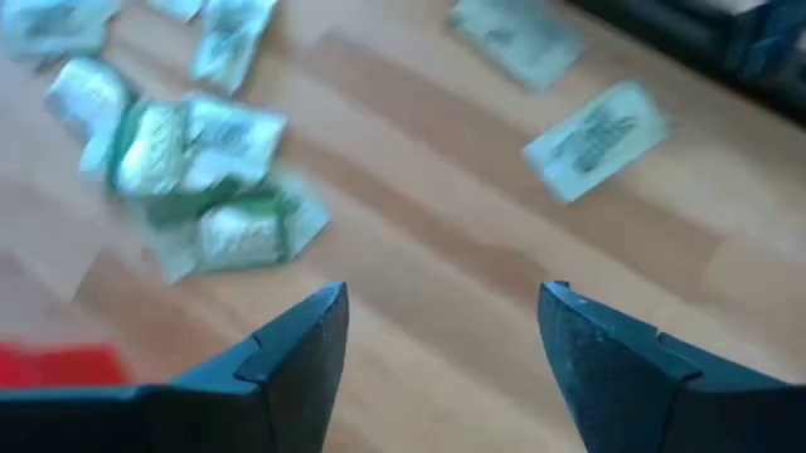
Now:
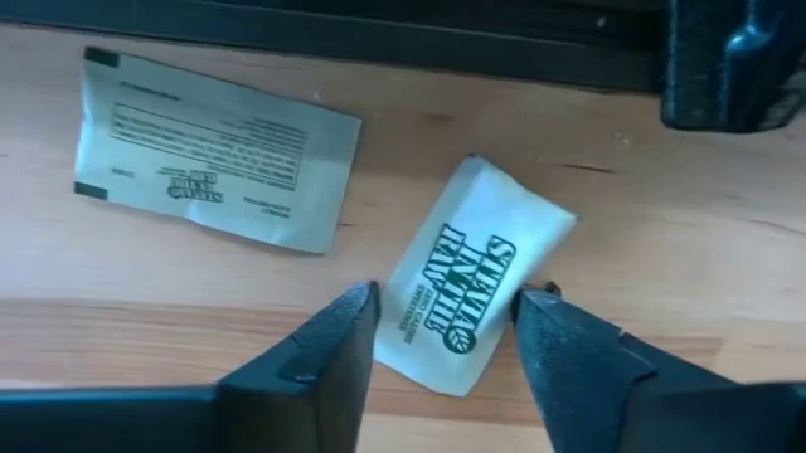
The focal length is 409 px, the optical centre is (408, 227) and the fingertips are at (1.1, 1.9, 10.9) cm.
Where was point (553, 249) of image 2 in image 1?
[647, 149]
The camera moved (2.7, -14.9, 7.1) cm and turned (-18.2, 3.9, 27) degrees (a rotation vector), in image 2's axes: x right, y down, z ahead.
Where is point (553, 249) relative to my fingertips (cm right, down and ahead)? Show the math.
Same point in image 1: (647, 149)
Lens distortion: small
Without the rotation = (647, 149) rotated by (18.2, -3.9, -27) degrees = (547, -103)
Parallax in y = -103 - 249 = -352 px
Pixels from centre = -103 - 227 = -330 px
Depth = (focal length * move down - pixels from centre * move ahead) / parallax = (409 * (-14.9) - (-330) * 7.1) / (-352) = (-6094.1 - (-2343)) / (-352) = -3751.1 / (-352) = 10.7 cm
Right of the camera = (x - centre x) * depth / focal length = (553 - 408) * 10.7 / 409 = 3.8 cm
Down from the camera = (y - centre y) * depth / focal length = (249 - 227) * 10.7 / 409 = 0.6 cm
From the fingertips = (right, down, depth) - fingertips = (3.8, 0.6, 10.7) - (1.1, 1.9, 10.9) = (2.7, -1.3, -0.2) cm
Between the fingers? maybe
